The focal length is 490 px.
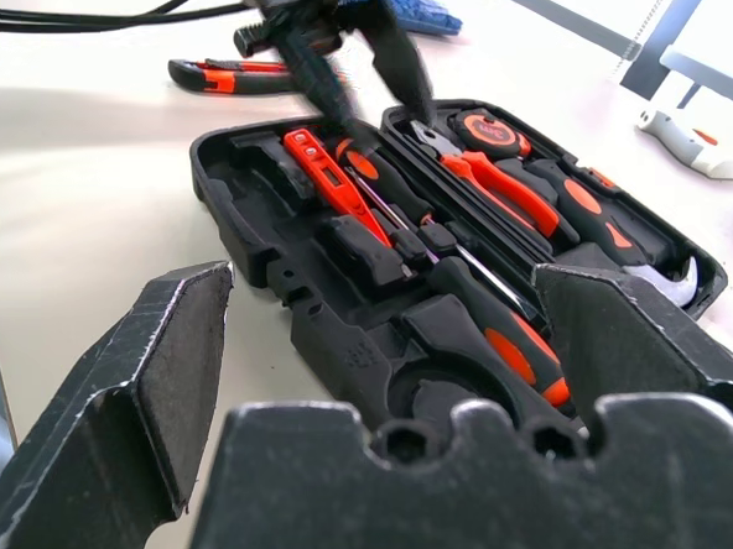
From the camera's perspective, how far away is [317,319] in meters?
0.210

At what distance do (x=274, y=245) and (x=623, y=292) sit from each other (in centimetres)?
17.7

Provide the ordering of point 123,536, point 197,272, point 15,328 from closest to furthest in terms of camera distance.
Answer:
point 123,536
point 197,272
point 15,328

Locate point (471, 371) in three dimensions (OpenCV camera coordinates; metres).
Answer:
(0.047, 0.043, 0.221)

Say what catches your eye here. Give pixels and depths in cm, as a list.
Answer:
- orange-black utility knife [224, 77]: 37.5 cm

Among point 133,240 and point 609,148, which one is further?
point 609,148

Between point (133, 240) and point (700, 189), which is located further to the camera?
point (700, 189)

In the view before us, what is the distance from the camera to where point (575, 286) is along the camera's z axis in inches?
3.44

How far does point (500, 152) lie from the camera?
37.3 centimetres

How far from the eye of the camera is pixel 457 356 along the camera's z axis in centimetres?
22.2

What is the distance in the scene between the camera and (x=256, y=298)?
244 mm

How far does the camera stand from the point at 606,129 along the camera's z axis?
550mm

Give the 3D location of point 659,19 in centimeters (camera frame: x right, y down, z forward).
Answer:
(46.9, -41.0, 78.4)

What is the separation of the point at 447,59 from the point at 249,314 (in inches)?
18.22

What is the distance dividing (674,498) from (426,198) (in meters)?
0.275

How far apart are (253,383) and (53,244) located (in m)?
0.122

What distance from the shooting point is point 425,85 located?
25.6 cm

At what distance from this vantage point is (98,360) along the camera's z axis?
6.1cm
